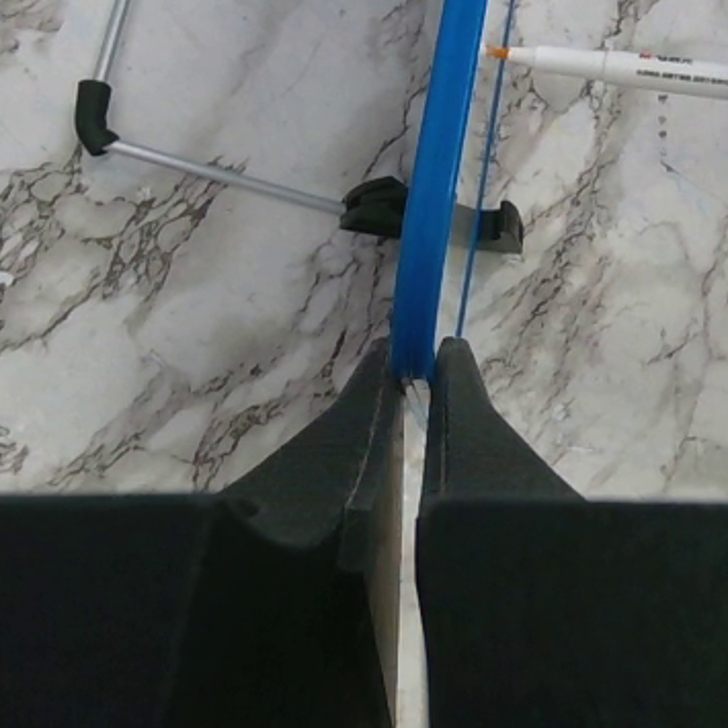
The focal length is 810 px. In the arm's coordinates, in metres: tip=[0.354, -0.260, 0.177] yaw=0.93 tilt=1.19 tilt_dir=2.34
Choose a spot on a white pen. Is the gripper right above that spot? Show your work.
White pen: at (661, 72)
Going straight down, the gripper lands at: (273, 419)
Offset right in the picture ≈ 0.079 m
Offset up in the picture ≈ 0.089 m
Picture right, in the arm's axes = (cos(yaw), sin(yaw)) = (cos(0.93), sin(0.93)) = (0.598, 0.802)
Picture up, in the arm's axes = (-sin(yaw), cos(yaw)) = (-0.802, 0.598)
Move = offset right × picture right + offset up × picture up = 0.079 × (0.598, 0.802) + 0.089 × (-0.802, 0.598) = (-0.024, 0.117) m
Goal = tip + move = (0.354, -0.260) + (-0.024, 0.117) = (0.330, -0.143) m
Length of the move = √((-0.024)² + 0.117²) = 0.119 m
Lined up (within 0.02 m)? 0.119 ≥ 0.02, so no
